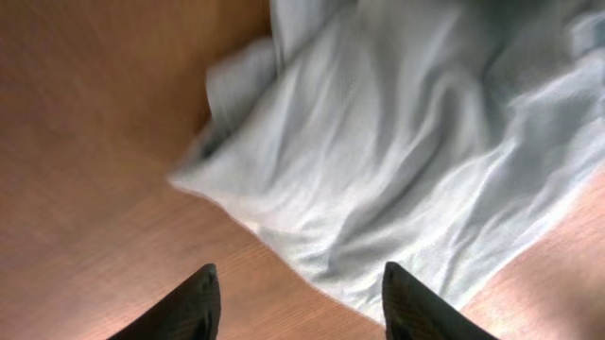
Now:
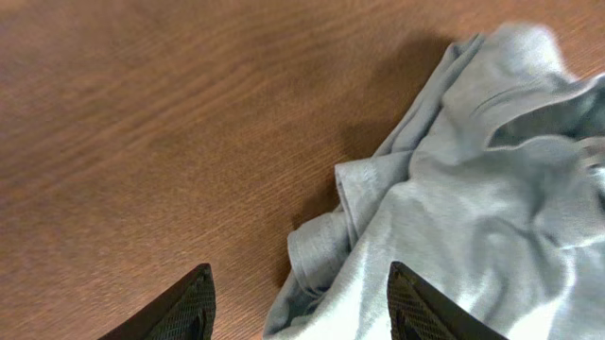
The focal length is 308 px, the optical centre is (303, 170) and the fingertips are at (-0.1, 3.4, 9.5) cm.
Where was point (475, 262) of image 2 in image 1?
[420, 99]
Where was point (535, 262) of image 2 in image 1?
[482, 106]
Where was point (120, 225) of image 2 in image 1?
out of view
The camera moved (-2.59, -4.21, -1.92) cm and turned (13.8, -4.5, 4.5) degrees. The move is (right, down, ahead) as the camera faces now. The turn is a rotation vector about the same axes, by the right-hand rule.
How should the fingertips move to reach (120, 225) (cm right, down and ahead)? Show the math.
Match in image 1: out of view, so can't triangulate
Estimated depth ≈ 17.8 cm
Right of the camera = (x - centre x) · depth / focal length = (120 - 303) · 17.8 / 308 = -10.6 cm
Down from the camera = (y - centre y) · depth / focal length = (225 - 170) · 17.8 / 308 = 3.2 cm
Offset = (right, down, depth) - fingertips = (-10.6, 3.2, 17.8) - (-0.1, 3.4, 9.5) = (-10.5, -0.2, 8.3) cm
Between the fingers? no
